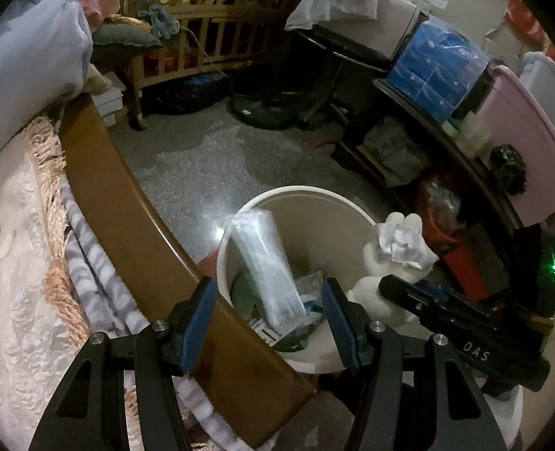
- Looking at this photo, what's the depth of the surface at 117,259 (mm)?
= 144
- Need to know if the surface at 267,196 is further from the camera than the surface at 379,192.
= no
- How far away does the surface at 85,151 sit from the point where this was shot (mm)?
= 184
